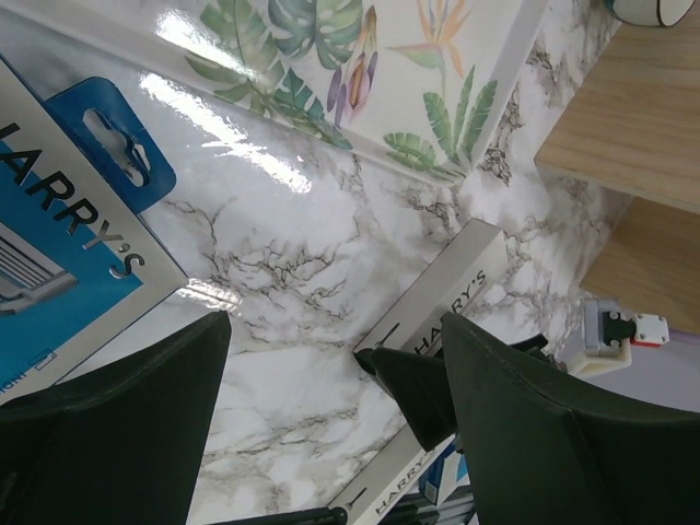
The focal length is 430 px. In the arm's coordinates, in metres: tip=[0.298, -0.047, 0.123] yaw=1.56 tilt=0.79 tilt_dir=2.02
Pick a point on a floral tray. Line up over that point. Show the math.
Floral tray: pixel (405, 82)
Going straight down, the gripper lands at: (198, 222)
Error right in the picture ≈ 0.139 m
Error up in the picture ≈ 0.055 m
Picture right, in the arm's axes = (cos(yaw), sin(yaw)) = (cos(1.56), sin(1.56)) = (0.011, 1.000)
Picture up, in the arm's axes = (-sin(yaw), cos(yaw)) = (-1.000, 0.011)
Move = error right · picture right + error up · picture up = 0.139 · (0.011, 1.000) + 0.055 · (-1.000, 0.011) = (-0.053, 0.140) m
Target = tip + move = (0.298, -0.047) + (-0.053, 0.140) = (0.245, 0.093) m
Distance to move = √((-0.053)² + 0.140²) = 0.150 m
Lined up before the move (within 0.02 m)? 0.150 ≥ 0.02, so no
